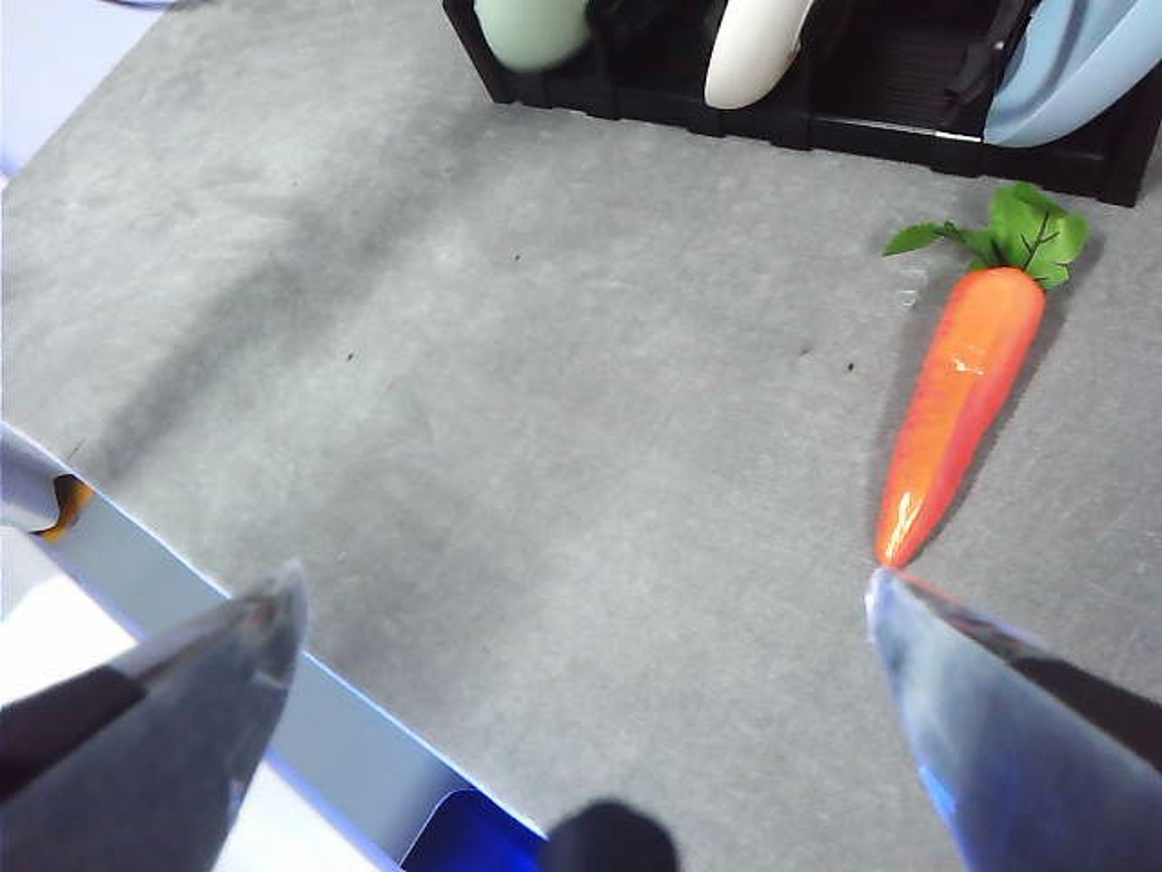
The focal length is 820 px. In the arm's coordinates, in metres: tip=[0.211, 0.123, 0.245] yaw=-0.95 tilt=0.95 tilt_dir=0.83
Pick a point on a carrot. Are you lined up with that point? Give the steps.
Carrot: pixel (954, 409)
Where the gripper would land if lowered vertically: (753, 796)
Offset right in the picture ≈ 0.100 m
Offset up in the picture ≈ 0.140 m
Picture right, in the arm's axes = (cos(yaw), sin(yaw)) = (cos(-0.95), sin(-0.95)) = (0.582, -0.813)
Picture up, in the arm's axes = (-sin(yaw), cos(yaw)) = (0.813, 0.582)
Move = offset right × picture right + offset up × picture up = 0.100 × (0.582, -0.813) + 0.140 × (0.813, 0.582) = (0.172, 0.000) m
New position = tip + move = (0.211, 0.123) + (0.172, 0.000) = (0.383, 0.123) m
Length of the move = √(0.172² + 0.000²) = 0.172 m
Lined up (within 0.02 m)? 0.172 ≥ 0.02, so no
